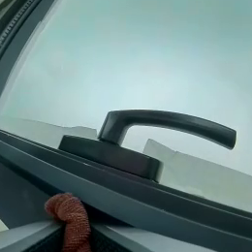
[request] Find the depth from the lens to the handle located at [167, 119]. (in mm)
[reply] It's 141 mm away.
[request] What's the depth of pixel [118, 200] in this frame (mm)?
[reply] It's about 87 mm away.
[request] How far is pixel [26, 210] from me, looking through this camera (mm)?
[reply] It's roughly 106 mm from the lens.
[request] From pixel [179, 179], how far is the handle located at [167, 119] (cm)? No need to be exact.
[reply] Roughly 7 cm.
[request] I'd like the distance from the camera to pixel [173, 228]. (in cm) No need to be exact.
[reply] Roughly 8 cm from the viewpoint.
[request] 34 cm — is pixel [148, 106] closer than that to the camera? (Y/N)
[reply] Y.
